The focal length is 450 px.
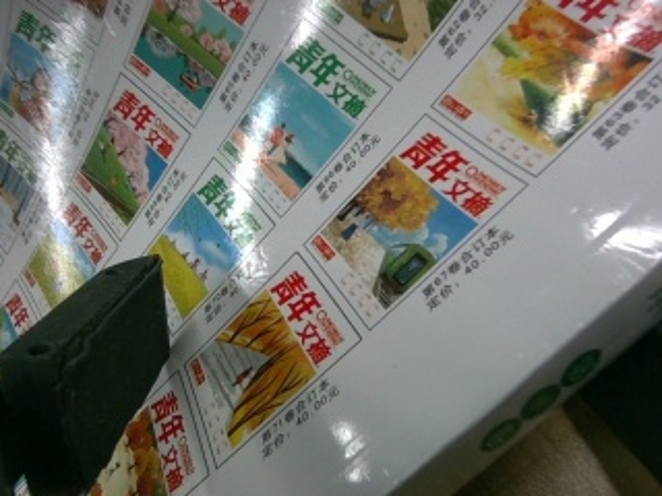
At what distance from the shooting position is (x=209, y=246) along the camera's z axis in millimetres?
105

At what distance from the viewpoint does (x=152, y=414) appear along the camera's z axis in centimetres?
10.2

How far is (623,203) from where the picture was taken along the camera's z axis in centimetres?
6.6

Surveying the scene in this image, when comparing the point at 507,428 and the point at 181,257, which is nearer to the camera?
the point at 507,428

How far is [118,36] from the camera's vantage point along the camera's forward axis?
0.149 metres

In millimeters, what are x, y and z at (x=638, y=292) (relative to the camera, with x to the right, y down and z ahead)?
(43, 6, 63)

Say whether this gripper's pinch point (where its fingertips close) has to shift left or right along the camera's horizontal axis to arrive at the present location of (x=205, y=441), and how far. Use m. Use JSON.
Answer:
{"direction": "left", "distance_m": 0.035}

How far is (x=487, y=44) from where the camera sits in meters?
0.095

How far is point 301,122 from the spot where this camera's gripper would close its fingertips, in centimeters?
4.1

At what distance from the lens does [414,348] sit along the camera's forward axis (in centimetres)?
8.7

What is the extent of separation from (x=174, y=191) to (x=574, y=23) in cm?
9.8

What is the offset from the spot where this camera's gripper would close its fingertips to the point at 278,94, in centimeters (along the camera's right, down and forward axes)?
(-1.9, -4.8, 0.7)

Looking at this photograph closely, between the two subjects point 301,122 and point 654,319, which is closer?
point 654,319

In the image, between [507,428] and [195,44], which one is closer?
[507,428]

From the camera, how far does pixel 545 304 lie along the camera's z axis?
7.0 cm

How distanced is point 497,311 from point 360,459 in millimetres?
38

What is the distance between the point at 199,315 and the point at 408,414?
56 millimetres

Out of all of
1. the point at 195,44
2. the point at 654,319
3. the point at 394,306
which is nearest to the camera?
the point at 654,319

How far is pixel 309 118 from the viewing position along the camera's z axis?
11.4 cm

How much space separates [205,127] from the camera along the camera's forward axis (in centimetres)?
11.7

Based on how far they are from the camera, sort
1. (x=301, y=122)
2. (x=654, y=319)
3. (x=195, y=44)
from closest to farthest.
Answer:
(x=654, y=319) < (x=301, y=122) < (x=195, y=44)

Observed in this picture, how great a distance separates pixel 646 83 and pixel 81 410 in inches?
4.21

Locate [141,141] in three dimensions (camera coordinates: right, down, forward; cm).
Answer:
(-6.0, -3.4, 13.9)

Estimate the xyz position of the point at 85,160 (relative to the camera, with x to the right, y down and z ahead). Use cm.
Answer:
(-8.2, -2.9, 14.7)

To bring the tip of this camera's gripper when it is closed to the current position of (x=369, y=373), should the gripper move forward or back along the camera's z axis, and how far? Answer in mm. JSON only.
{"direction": "back", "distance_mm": 22}

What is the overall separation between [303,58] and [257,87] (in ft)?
0.050
